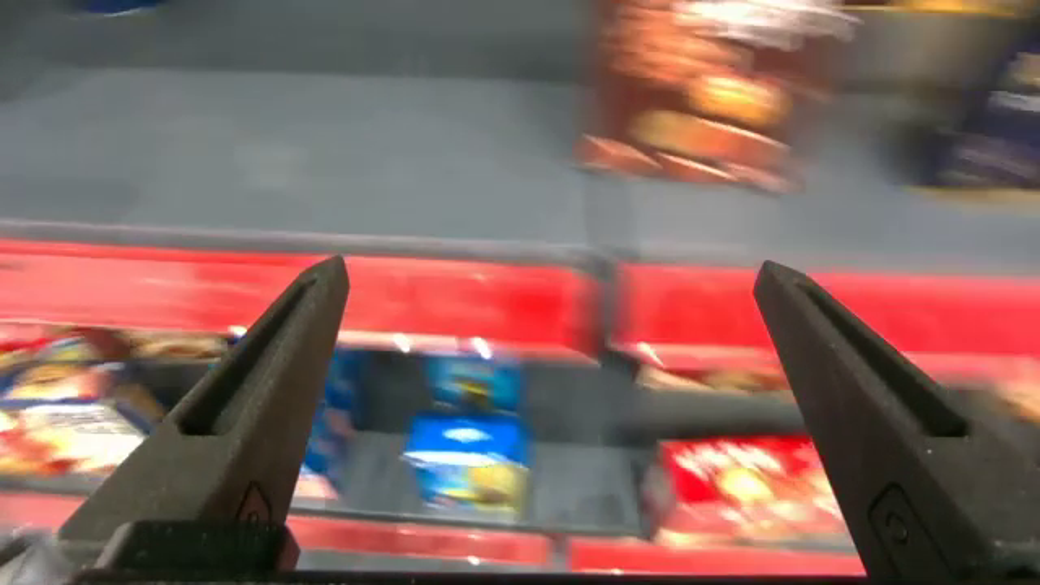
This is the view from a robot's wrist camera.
will need to grip the biscuit box at pixel (467, 449), how wide is it
In cm, please. -> Approx. 10.0 centimeters.
